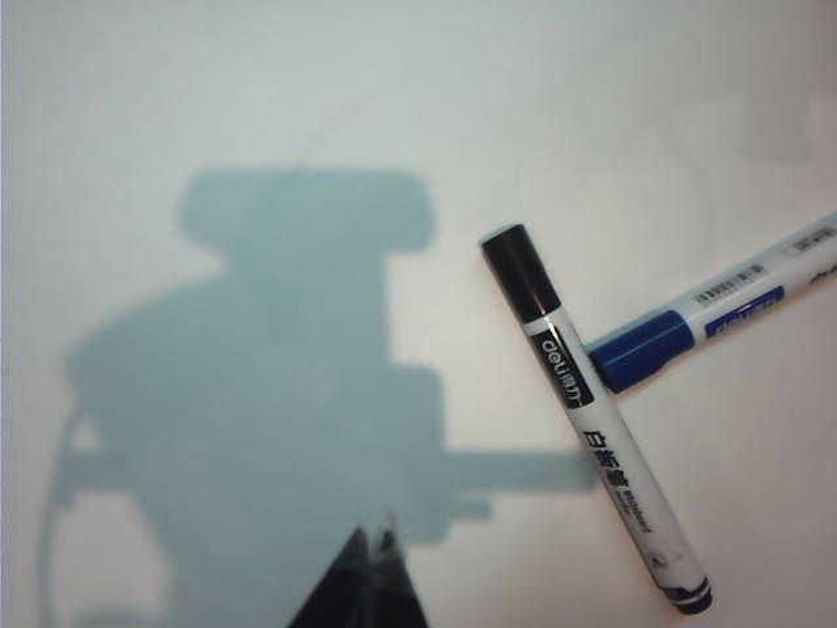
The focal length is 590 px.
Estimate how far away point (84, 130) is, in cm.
21.0
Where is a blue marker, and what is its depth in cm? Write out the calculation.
Position in the image: (637, 349)
Edges: (711, 281), (735, 324)
Size in the image = sqrt((735 - 711)**2 + (324 - 281)**2) = 49 px
Actual size ~ 1.6 cm
Depth = focal length * actual size / size in the image = 590 * 1.6 / 49 = 19.3 cm
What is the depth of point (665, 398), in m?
0.210
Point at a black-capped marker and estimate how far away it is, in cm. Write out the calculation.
Position in the image: (513, 258)
Edges: (577, 432), (618, 411)
Size in the image = sqrt((618 - 577)**2 + (432 - 411)**2) = 46 px
Actual size ~ 1.5 cm
Depth = focal length * actual size / size in the image = 590 * 1.5 / 46 = 19.2 cm
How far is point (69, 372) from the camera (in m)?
0.213
